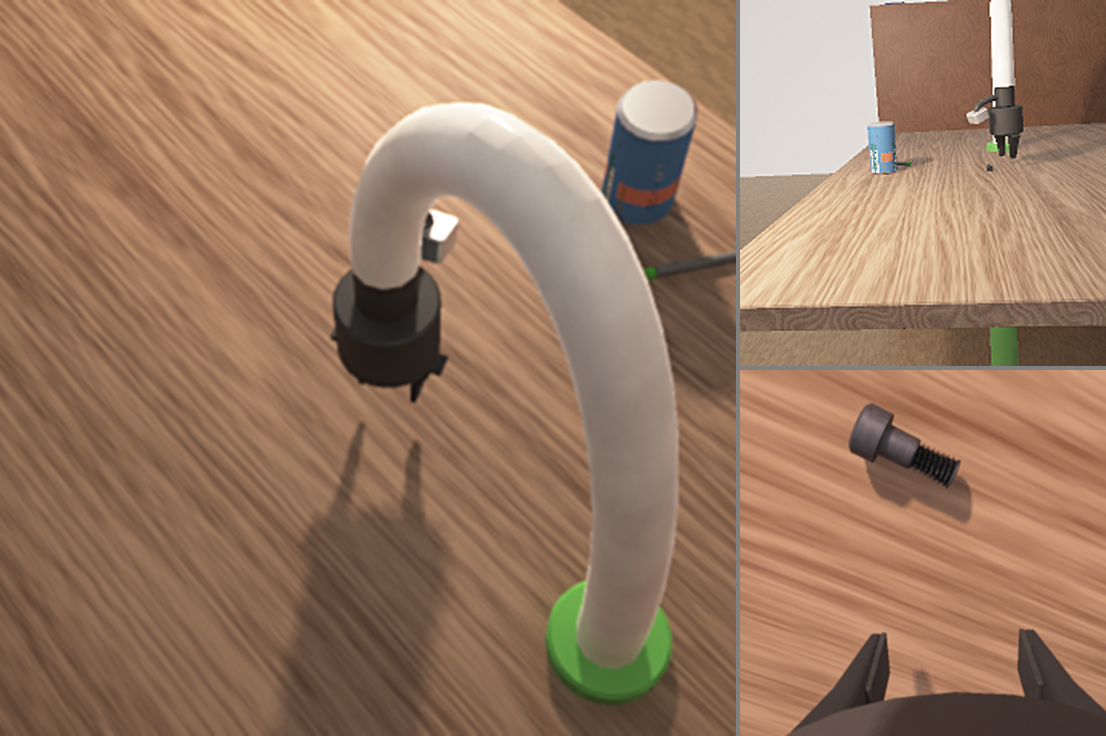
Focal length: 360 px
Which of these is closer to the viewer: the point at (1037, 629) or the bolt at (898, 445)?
The bolt at (898, 445).
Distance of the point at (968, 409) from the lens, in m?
0.107 metres.
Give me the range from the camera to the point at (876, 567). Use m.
0.131 metres.
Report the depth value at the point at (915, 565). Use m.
0.130 metres.
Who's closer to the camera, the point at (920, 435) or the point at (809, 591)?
The point at (920, 435).
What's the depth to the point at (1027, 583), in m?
0.130 metres.
